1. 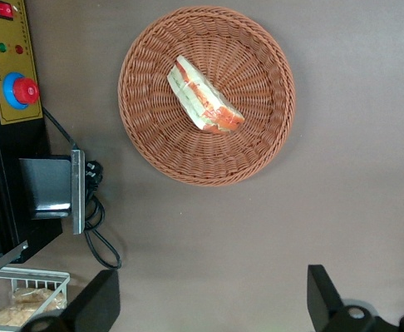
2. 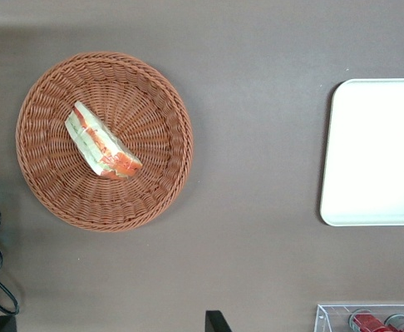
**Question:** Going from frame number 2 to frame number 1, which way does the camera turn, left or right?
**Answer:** left

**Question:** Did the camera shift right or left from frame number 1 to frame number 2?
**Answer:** right

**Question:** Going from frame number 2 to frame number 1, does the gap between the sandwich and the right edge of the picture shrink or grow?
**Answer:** shrink

